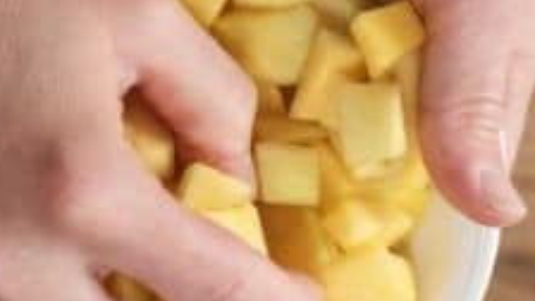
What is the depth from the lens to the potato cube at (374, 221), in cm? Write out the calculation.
Opposite edges: (324, 214), (409, 234)
Physical span across the line of sight ≈ 2.0 cm
Span in the image = √((409 - 324)² + (234 - 214)²) = 87 px
Focal length ≈ 3280 px
Distance from the camera = focal length · physical span / span in the image = 3280 · 2.0 / 87 = 75.4 cm
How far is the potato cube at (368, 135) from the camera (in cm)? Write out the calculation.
Opposite edges: (369, 81), (369, 177)
Physical span across the line of sight ≈ 2.2 cm
Span in the image = 177 - 81 = 96 px
Distance from the camera = focal length · physical span / span in the image = 3280 · 2.2 / 96 = 75.2 cm
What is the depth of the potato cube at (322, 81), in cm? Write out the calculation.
Opposite edges: (346, 35), (312, 122)
Physical span across the line of sight ≈ 2.1 cm
Span in the image = √((346 - 312)² + (122 - 35)²) = 93 px
Distance from the camera = focal length · physical span / span in the image = 3280 · 2.1 / 93 = 74.1 cm
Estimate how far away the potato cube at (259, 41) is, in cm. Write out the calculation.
Opposite edges: (213, 29), (317, 29)
Physical span across the line of sight ≈ 2.4 cm
Span in the image = 317 - 213 = 104 px
Distance from the camera = focal length · physical span / span in the image = 3280 · 2.4 / 104 = 75.7 cm
